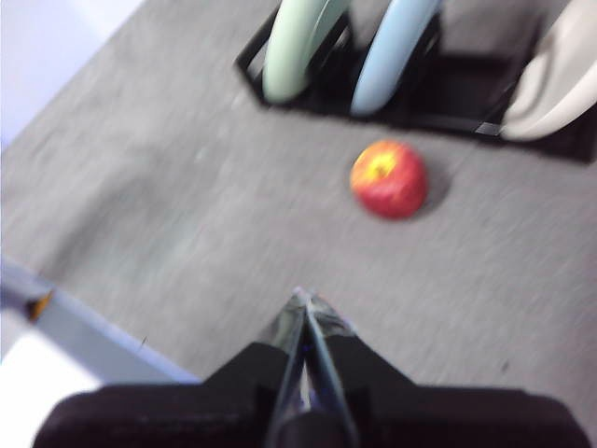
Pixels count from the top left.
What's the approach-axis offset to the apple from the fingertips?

9.8 inches

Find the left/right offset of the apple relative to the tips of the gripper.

right by 2.9 inches

